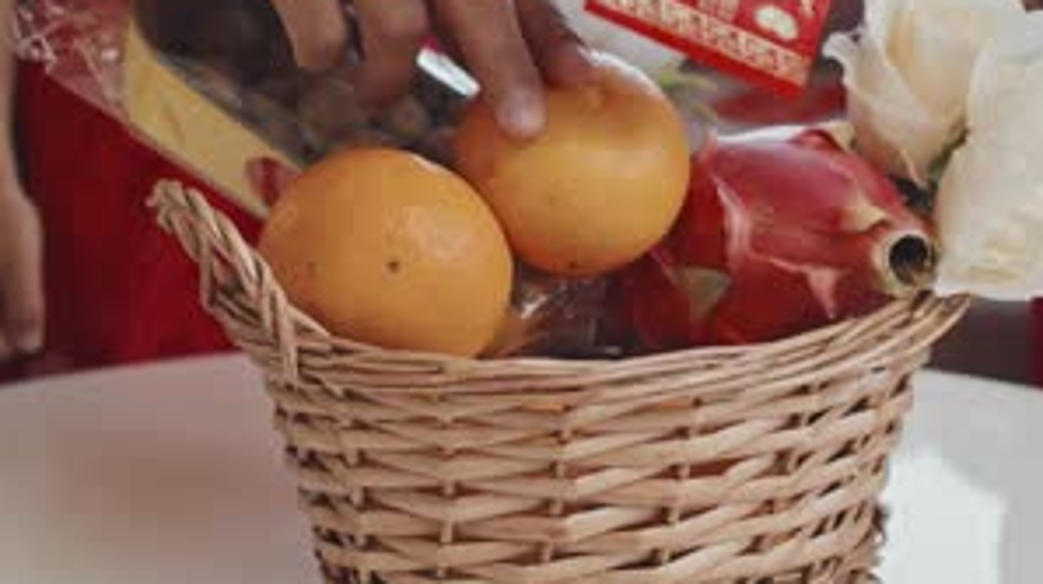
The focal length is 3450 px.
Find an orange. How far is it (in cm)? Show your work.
Pixel: (393, 253)
Opposite edges: (278, 204), (505, 305)
Span in pixels = √((505 - 278)² + (305 - 204)²) = 248 px
Actual span ≈ 7.3 cm
Distance from the camera = focal length × actual span / span in pixels = 3450 × 7.3 / 248 = 101.6 cm
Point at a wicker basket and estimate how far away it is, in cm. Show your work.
Pixel: (575, 487)
Opposite edges: (288, 452), (876, 522)
Span in pixels = √((876 - 288)² + (522 - 452)²) = 592 px
Actual span ≈ 17.6 cm
Distance from the camera = focal length × actual span / span in pixels = 3450 × 17.6 / 592 = 102.6 cm
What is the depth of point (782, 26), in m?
1.048
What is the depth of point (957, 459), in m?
1.252
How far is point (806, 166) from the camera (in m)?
1.056
